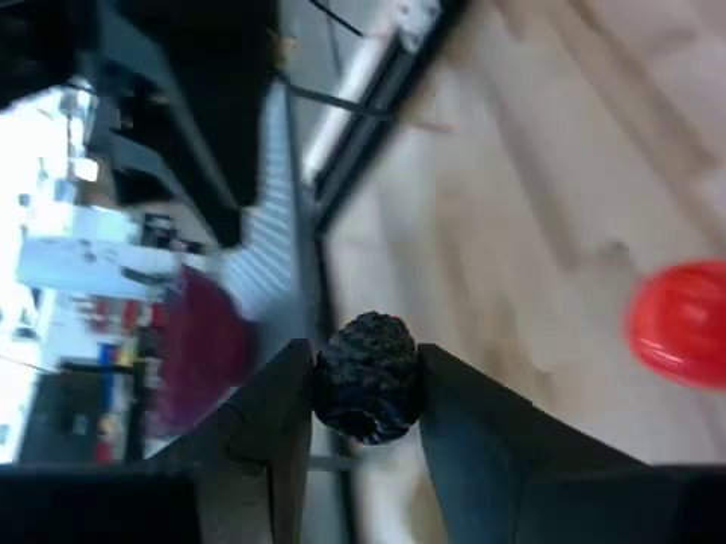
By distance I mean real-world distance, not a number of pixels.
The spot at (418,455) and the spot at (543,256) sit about 201 mm from each other.
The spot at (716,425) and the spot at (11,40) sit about 328 mm from each other.
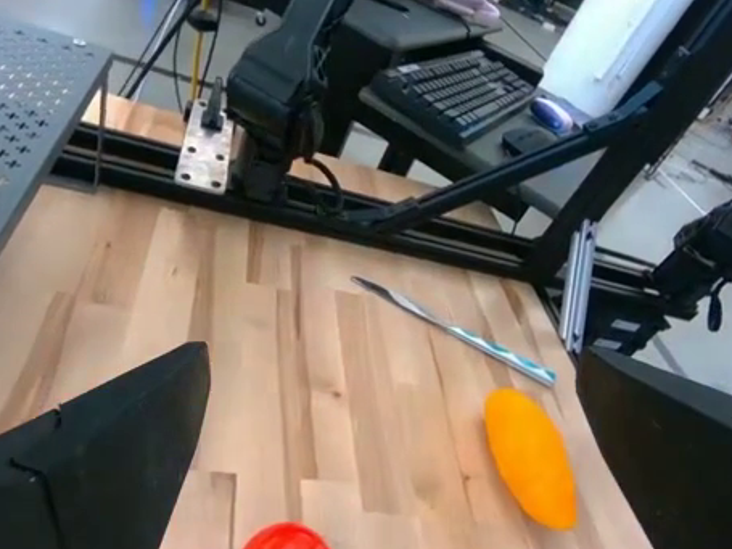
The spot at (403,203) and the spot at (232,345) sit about 253 mm from each other.
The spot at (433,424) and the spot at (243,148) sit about 311 mm from each other.
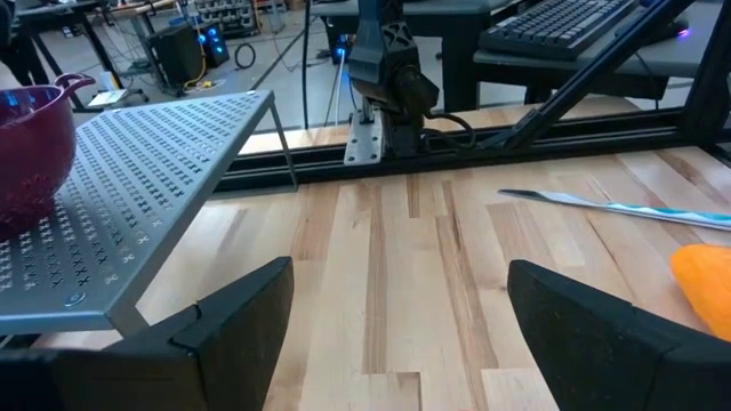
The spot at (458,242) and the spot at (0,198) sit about 347 mm from each other.
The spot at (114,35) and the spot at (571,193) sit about 4691 mm from each other.
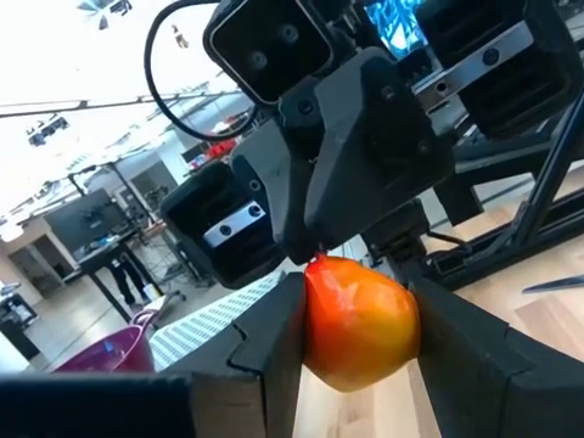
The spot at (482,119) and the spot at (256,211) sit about 114 mm from each other.
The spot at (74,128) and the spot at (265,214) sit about 5559 mm from each other.
